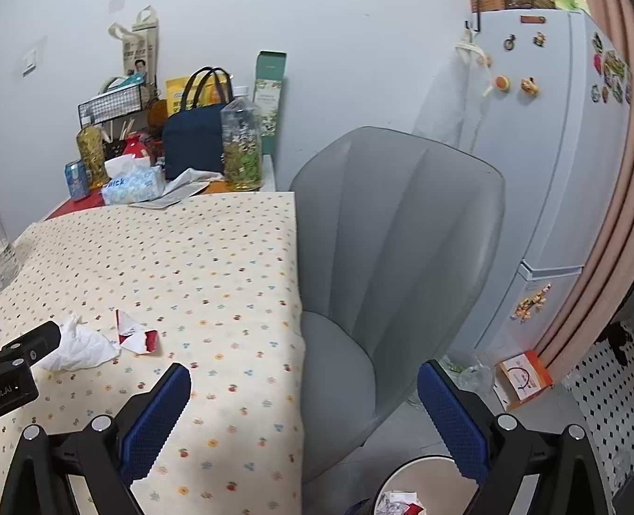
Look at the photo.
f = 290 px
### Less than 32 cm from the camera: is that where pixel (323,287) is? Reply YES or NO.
NO

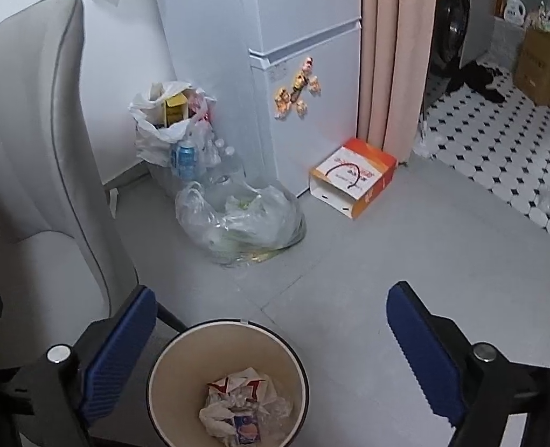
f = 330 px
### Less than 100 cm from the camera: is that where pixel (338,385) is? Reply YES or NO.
YES

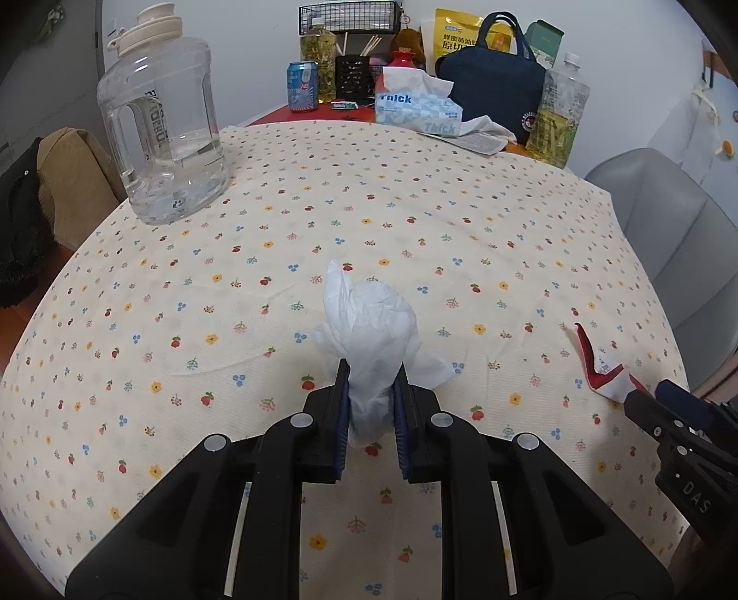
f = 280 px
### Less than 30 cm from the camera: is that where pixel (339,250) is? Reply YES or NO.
YES

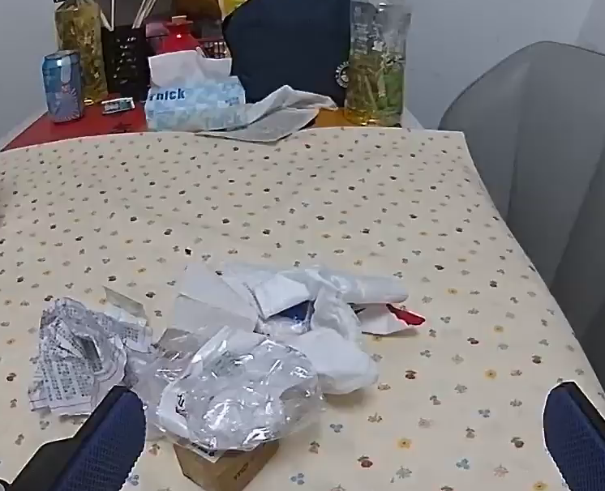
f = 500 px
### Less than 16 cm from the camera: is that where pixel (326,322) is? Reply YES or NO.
NO

